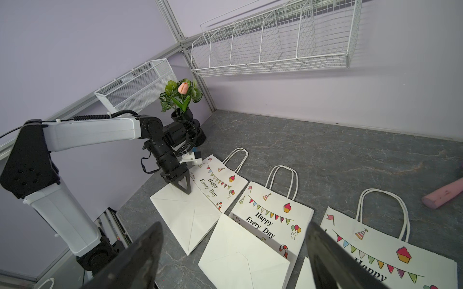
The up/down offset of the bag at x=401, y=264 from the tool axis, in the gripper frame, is 25.2 cm down.
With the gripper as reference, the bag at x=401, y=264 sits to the right.
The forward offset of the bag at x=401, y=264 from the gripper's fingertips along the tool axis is 12.0 cm.
